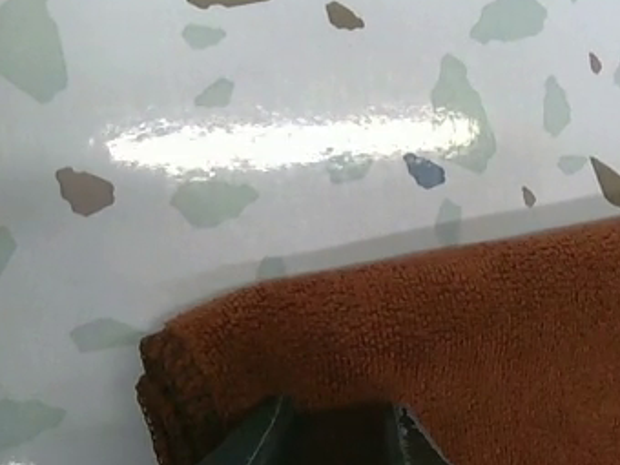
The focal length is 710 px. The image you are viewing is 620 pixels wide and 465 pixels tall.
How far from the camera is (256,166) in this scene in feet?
0.506

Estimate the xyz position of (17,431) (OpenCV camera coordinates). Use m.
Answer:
(-0.058, 0.039, 0.142)

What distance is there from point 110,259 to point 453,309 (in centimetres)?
7.5

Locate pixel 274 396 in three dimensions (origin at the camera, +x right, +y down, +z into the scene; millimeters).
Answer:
(-7, 33, 142)

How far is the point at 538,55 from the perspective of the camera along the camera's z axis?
172 mm

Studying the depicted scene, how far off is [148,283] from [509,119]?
0.092 metres

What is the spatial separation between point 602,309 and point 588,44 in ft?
0.216

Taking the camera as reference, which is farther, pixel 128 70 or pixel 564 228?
pixel 564 228

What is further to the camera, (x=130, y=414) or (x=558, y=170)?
(x=558, y=170)

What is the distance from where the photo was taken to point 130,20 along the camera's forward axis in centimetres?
14.7

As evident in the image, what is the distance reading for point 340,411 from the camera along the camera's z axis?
15.2 cm

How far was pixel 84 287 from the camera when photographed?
0.477 ft

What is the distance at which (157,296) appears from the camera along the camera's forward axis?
14.9 cm

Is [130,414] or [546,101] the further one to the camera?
[546,101]

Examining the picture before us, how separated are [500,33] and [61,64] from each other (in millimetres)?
97

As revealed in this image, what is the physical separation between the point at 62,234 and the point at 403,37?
0.084 metres

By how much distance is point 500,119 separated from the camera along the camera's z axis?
169 mm

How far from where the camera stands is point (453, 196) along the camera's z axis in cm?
16.7

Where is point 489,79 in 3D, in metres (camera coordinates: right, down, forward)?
(0.043, -0.036, 0.168)

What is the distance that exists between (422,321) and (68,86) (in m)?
0.087

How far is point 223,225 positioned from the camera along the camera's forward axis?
0.500 feet
